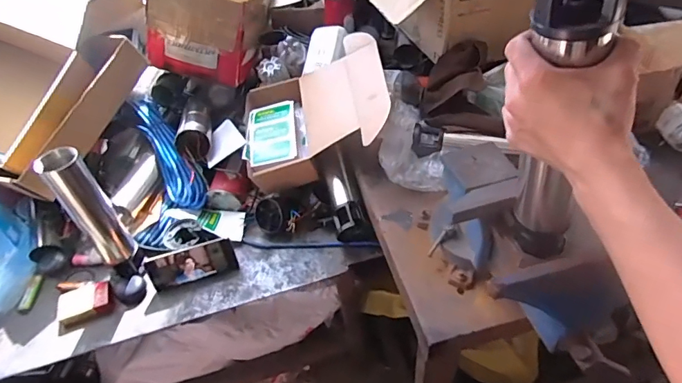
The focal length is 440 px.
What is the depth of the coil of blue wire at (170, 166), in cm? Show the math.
Endpoints: (152, 102), (154, 250)
Physical span ≈ 32.5 cm
Span in pixels = √((154 − 152)² + (250 − 102)²) = 148 px
Depth = focal length × physical span / span in pixels = 440 × 32.5 / 148 = 96.6 cm
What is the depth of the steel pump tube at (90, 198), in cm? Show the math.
Endpoints: (47, 151), (131, 257)
Physical span ≈ 24.2 cm
Span in pixels = √((131 − 47)² + (257 − 151)²) = 135 px
Depth = focal length × physical span / span in pixels = 440 × 24.2 / 135 = 78.9 cm
